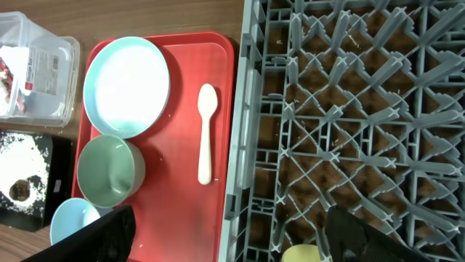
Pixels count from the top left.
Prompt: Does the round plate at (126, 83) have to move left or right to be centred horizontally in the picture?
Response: Right

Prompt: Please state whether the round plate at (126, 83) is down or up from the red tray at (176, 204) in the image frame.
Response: Up

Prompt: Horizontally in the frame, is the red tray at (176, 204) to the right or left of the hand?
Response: Left

